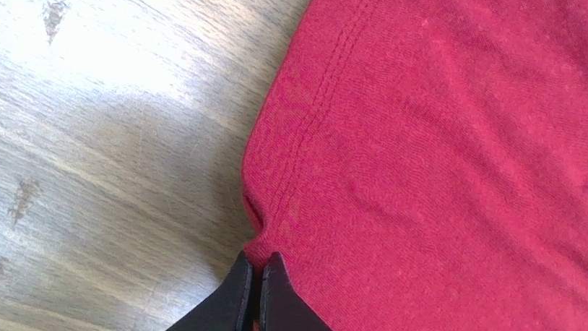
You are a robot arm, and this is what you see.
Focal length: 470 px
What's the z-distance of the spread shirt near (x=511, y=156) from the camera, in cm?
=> 21.7 cm.
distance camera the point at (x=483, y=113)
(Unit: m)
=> 0.212 m.
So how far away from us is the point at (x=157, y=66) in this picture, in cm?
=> 16.7 cm.
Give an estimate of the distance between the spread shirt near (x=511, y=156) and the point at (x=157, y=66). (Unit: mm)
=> 159 mm.
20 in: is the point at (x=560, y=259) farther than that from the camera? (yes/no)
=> No.
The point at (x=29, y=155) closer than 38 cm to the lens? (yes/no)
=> Yes.
